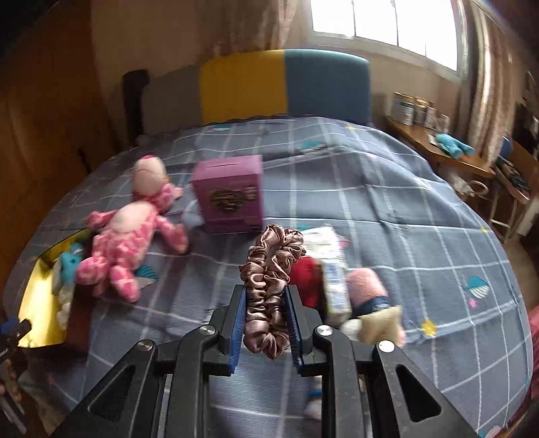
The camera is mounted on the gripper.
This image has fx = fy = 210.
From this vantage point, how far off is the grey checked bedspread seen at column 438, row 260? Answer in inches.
The depth is 10.8 inches.
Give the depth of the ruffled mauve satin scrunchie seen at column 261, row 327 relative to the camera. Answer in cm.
10.0 centimeters.
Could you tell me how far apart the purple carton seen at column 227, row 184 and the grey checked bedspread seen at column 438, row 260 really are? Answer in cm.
Around 38.5 centimeters, point to point.
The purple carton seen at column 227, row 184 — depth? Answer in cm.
Around 28.1 centimeters.
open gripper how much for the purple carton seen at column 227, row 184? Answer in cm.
I'd say 9.7 centimeters.
